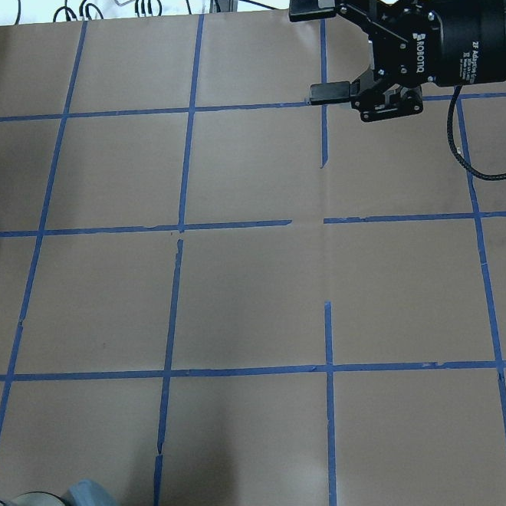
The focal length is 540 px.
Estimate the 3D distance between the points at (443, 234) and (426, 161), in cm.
13.7
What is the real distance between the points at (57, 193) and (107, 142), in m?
0.12
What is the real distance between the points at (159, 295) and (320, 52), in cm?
54.7
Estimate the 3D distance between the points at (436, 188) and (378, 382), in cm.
33.5
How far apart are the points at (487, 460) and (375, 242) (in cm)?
34.9
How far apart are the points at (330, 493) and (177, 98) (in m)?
0.72
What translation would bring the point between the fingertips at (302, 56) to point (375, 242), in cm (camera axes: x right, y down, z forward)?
10.8, 17.3, 39.3
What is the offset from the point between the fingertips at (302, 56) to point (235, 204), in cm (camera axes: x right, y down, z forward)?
-12.2, 10.9, 43.5
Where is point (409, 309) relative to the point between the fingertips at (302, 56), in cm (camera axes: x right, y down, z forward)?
15.4, 27.3, 34.6
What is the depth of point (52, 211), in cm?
91.7
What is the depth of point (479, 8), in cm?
40.9
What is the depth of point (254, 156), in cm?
94.4
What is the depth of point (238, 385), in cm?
77.8
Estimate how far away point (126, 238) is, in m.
0.89
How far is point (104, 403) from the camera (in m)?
0.78
